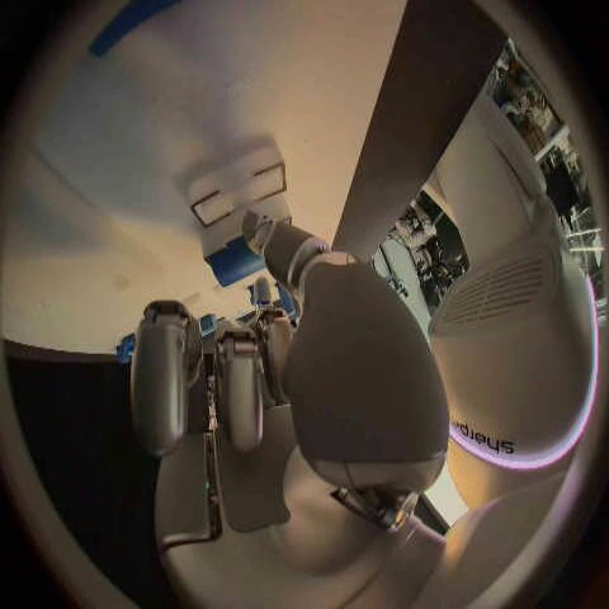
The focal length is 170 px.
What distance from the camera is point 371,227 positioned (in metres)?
0.236

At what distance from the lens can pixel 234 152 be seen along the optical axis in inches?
2.94

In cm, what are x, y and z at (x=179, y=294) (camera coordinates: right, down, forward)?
(-13.4, -0.8, 16.0)

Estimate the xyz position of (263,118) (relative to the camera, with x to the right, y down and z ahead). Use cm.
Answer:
(-1.9, -7.4, 6.5)

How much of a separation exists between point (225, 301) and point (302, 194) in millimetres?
164

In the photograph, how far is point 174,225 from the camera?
9.3 centimetres

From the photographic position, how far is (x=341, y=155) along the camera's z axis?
10.4cm

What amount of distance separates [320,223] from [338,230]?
0.039m

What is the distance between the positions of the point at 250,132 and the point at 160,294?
155mm

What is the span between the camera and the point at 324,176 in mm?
117

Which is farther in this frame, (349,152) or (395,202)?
(395,202)

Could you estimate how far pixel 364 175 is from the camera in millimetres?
132

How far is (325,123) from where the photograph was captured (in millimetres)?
78

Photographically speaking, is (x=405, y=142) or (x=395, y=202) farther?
(x=395, y=202)

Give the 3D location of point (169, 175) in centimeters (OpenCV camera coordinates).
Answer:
(-7.1, -5.5, 6.5)

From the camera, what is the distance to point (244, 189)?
8.9cm

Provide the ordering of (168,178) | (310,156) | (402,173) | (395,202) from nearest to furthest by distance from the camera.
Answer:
(168,178)
(310,156)
(402,173)
(395,202)

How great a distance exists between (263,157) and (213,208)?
38mm

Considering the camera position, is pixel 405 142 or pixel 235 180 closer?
pixel 235 180

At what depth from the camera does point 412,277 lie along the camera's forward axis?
2042mm

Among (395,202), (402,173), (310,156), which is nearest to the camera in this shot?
(310,156)

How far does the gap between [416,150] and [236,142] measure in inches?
6.44

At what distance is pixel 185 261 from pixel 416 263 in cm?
253.9
